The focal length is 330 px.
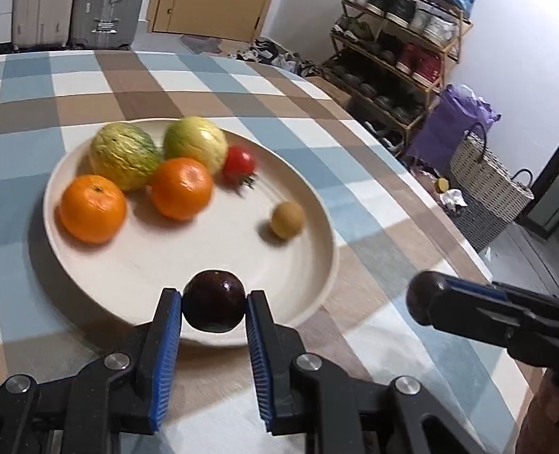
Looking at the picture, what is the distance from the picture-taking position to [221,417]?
163 mm

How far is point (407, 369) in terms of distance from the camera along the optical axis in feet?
0.795

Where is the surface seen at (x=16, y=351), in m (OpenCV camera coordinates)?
(-0.142, 0.074, 0.130)

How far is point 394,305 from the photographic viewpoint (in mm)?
288

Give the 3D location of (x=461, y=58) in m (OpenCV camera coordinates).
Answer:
(1.128, -0.944, 1.529)

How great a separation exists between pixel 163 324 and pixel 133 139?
0.170 meters

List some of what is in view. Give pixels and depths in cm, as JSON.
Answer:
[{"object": "dark purple plum", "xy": [214, 308], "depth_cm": 11.8}, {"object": "small brown fruit", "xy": [286, 220], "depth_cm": 26.4}, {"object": "red tomato", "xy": [239, 164], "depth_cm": 28.5}, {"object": "shoe rack", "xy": [398, 40], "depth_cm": 160.7}, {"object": "cream plate", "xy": [307, 301], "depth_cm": 21.7}]

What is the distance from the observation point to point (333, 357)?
0.223 m

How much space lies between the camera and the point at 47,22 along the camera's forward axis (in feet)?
4.000

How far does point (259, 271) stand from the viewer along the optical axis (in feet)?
0.805

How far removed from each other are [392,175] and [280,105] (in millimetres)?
204

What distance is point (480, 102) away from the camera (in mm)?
1307

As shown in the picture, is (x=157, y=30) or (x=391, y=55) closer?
(x=391, y=55)

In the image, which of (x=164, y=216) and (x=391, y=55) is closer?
(x=164, y=216)

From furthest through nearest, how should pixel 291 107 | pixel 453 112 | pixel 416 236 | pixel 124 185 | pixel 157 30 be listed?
pixel 157 30 → pixel 453 112 → pixel 291 107 → pixel 416 236 → pixel 124 185

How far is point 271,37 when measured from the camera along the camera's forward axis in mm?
2720

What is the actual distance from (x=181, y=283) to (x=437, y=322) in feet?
0.527

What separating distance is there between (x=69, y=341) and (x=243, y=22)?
3100 millimetres
